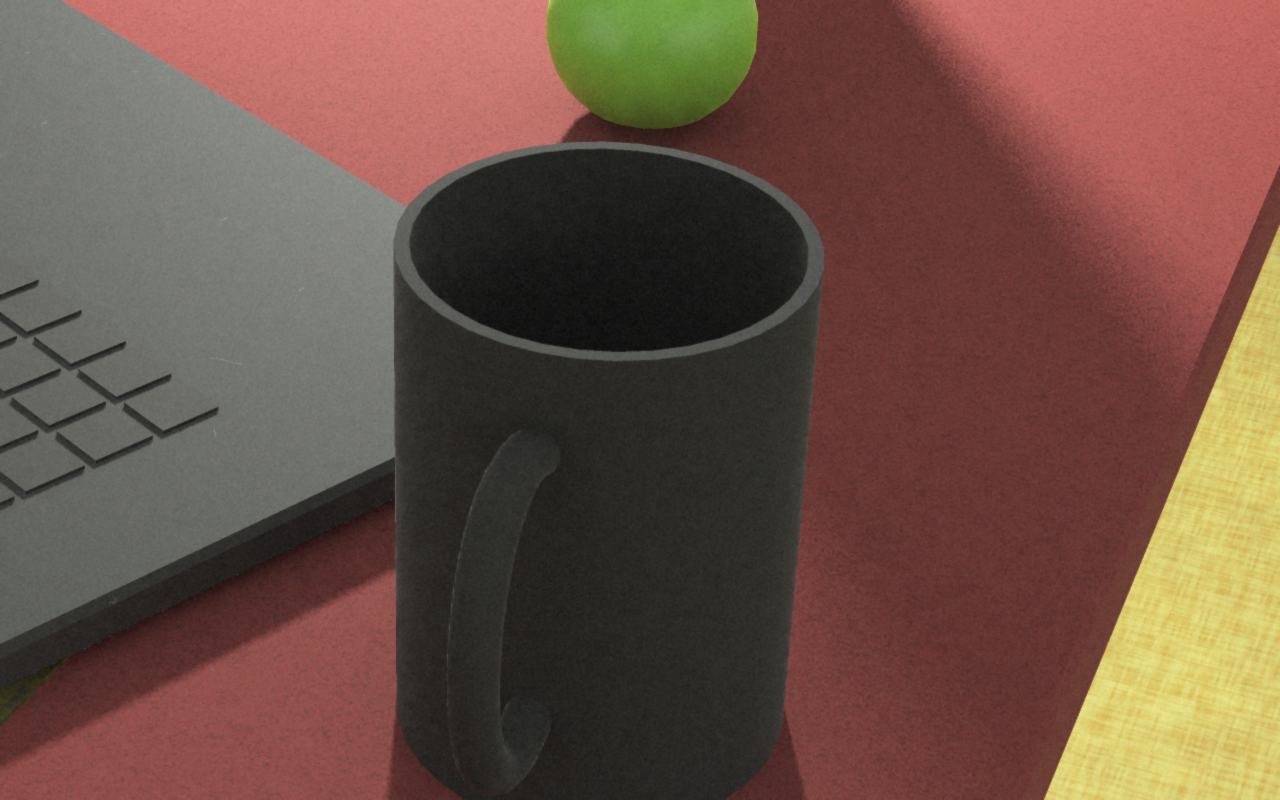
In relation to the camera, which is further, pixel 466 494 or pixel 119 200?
pixel 119 200

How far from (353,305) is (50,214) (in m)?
0.09

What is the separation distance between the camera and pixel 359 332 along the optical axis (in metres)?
0.71

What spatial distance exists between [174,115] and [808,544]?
0.807 ft

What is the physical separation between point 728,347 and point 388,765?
0.431 ft

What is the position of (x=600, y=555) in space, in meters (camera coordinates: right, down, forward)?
(-0.008, 0.030, 0.540)

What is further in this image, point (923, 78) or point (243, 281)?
point (923, 78)

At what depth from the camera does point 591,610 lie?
54.8 centimetres

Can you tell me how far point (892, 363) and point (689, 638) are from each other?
192 mm

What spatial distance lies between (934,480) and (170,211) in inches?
8.61

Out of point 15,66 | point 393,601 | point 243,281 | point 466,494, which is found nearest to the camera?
point 466,494

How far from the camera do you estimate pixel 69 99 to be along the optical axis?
31.72 inches

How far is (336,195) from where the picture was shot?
76.6 centimetres

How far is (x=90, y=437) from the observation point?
66.4 cm

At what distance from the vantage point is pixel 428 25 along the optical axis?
2.900 feet

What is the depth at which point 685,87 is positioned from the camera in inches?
31.66

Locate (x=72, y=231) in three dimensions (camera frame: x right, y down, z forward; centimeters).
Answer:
(-14.9, -4.4, 74.5)

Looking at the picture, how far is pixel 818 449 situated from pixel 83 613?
18.8 cm

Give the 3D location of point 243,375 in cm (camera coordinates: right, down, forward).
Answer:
(-9.6, -0.6, 69.1)

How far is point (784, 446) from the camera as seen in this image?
55.0cm

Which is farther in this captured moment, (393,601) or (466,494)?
(393,601)

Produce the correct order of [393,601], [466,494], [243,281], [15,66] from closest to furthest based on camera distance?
[466,494]
[393,601]
[243,281]
[15,66]

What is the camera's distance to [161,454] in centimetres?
66.2
